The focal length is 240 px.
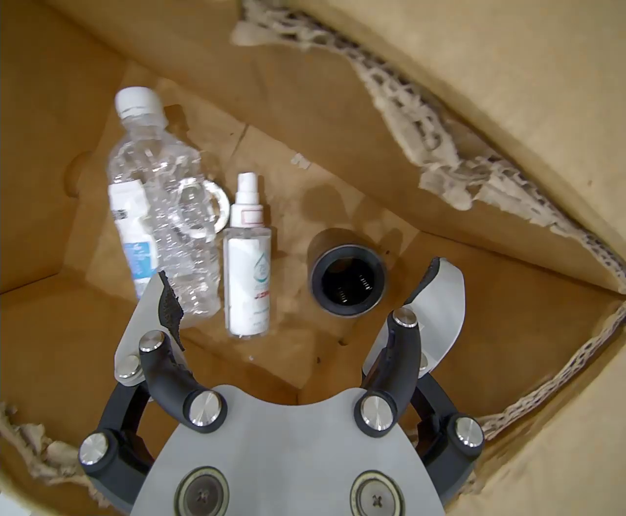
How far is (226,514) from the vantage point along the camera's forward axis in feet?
0.33

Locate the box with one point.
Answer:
(488, 73)

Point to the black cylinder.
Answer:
(342, 245)

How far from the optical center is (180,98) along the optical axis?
0.49m

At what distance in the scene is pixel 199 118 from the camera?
1.663 ft

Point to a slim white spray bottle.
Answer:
[247, 274]

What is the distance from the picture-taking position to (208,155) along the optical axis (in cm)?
52.5

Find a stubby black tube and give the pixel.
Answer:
(346, 284)

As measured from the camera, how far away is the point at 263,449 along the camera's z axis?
0.12 metres

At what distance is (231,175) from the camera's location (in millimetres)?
539
